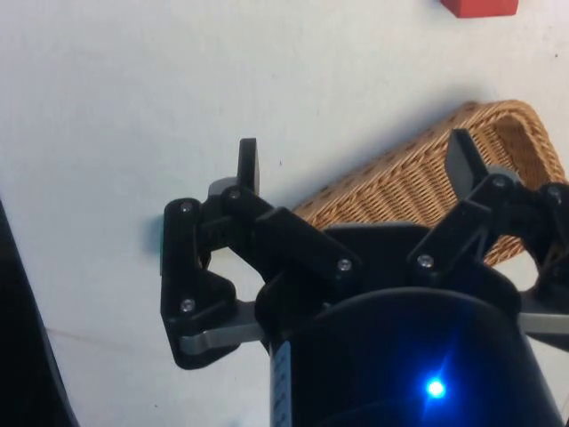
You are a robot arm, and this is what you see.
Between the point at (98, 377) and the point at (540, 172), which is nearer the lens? point at (540, 172)
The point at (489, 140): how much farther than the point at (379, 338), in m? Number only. 0.454
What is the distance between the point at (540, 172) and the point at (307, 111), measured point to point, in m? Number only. 0.238
